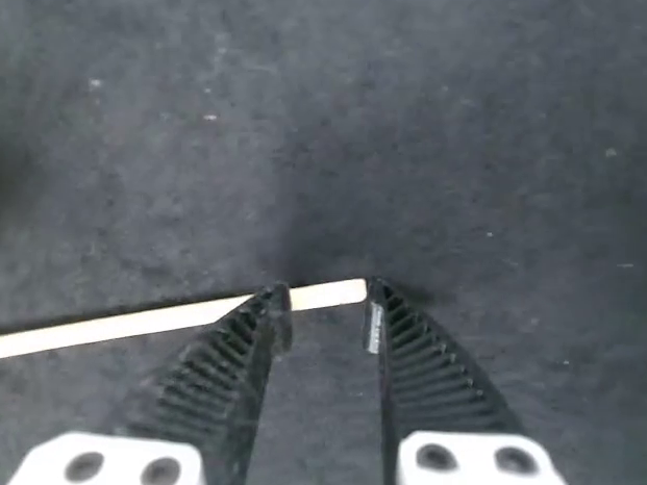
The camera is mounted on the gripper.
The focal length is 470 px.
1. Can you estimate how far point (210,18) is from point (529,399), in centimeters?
13.0 centimeters
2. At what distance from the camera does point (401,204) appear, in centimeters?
11.8 centimeters
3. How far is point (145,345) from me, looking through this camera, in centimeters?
13.8 centimeters
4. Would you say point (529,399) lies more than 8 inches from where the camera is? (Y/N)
N
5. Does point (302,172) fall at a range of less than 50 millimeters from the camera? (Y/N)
N
